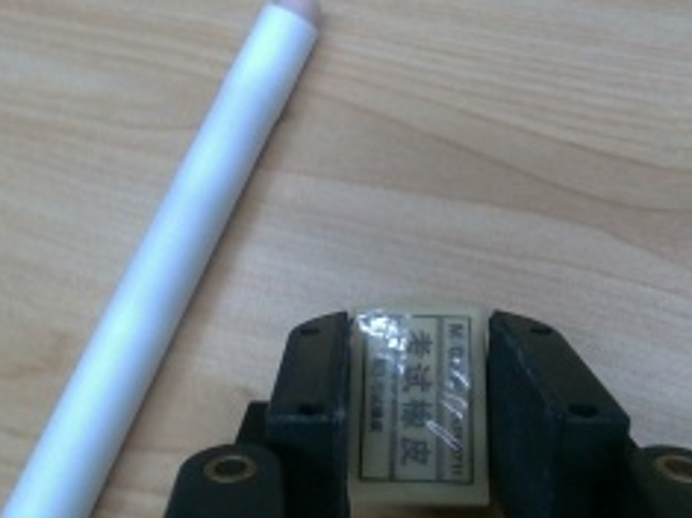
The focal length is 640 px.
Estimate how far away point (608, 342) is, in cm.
11.4
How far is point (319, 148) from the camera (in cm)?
13.3
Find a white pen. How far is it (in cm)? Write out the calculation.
Position in the image: (60, 487)
Opposite edges: (132, 259), (194, 288)
Span in pixels = sqrt((194 - 132)^2 + (288 - 259)^2) = 68 px
True span ≈ 1.2 cm
Depth = focal length * true span / span in pixels = 640 * 1.2 / 68 = 11.3 cm
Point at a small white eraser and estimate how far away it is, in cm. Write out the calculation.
Position in the image: (419, 342)
Opposite edges: (418, 307), (418, 501)
Span in pixels = 501 - 307 = 194 px
True span ≈ 2.6 cm
Depth = focal length * true span / span in pixels = 640 * 2.6 / 194 = 8.6 cm
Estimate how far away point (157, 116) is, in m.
0.140
